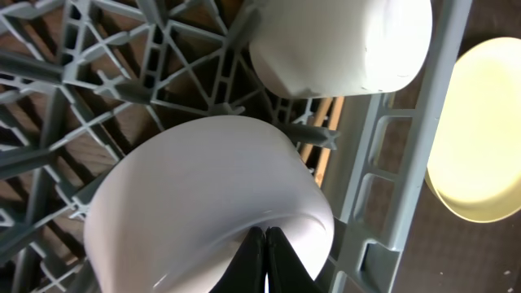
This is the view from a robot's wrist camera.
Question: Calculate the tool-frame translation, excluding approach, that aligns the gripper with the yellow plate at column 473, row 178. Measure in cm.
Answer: The gripper should go 23.5 cm to the right and 8.7 cm down.

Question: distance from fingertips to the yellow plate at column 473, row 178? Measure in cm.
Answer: The gap is 30.6 cm.

